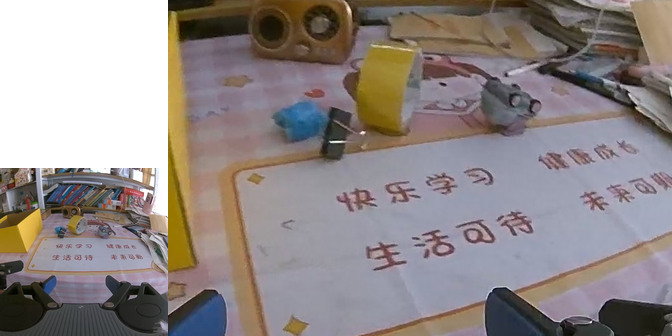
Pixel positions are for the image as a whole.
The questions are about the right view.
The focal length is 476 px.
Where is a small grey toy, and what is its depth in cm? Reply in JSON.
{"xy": [509, 108], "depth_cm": 43.3}
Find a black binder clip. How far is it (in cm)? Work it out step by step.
Location: (337, 137)
Endpoints: (338, 160), (351, 114)
Apparent size = √((351 - 338)² + (160 - 114)²) = 48 px
Real size ≈ 4.2 cm
Distance from the camera = focal length · real size / apparent size = 476 · 4.2 / 48 = 41.6 cm
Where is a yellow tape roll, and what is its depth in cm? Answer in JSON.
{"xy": [388, 89], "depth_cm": 40.6}
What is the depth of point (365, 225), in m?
0.342
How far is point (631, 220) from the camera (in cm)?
35.5
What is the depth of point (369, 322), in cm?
27.3
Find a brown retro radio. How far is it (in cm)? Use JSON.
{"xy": [302, 28], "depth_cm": 56.6}
